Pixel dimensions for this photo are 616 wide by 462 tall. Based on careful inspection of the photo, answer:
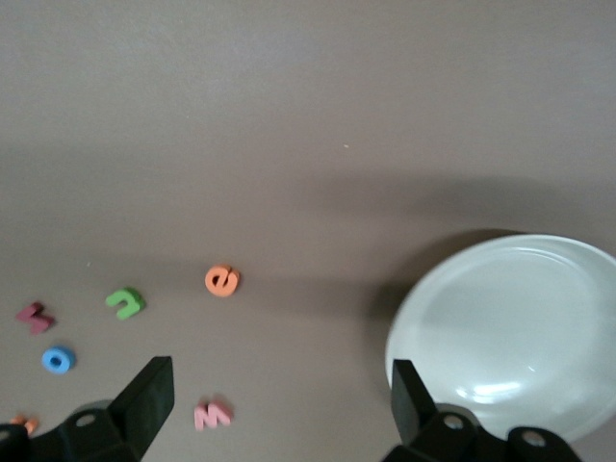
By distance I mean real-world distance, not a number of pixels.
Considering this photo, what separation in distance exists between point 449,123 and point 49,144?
0.300 m

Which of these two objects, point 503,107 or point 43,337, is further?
point 43,337

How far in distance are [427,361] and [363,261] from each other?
0.343 ft

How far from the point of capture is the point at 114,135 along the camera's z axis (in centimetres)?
27.9

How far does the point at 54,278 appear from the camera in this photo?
0.318 m

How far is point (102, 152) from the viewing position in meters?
0.284

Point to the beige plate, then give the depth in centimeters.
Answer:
(509, 328), 30.4 centimeters

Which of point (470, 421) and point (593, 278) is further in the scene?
point (593, 278)

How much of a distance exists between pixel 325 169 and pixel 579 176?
18.6 centimetres

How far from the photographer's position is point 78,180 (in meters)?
0.291

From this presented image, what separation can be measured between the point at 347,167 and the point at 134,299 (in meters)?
0.207

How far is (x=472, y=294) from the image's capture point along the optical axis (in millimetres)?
295

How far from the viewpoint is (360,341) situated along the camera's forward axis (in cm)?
32.0

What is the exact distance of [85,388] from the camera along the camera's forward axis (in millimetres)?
351

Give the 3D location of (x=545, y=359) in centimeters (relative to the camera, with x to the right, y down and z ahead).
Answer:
(19.8, 10.7, 31.1)

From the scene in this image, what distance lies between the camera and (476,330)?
0.305 metres

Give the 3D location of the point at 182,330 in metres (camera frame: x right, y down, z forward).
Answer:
(-0.113, 0.086, 0.327)

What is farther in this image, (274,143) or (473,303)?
(473,303)
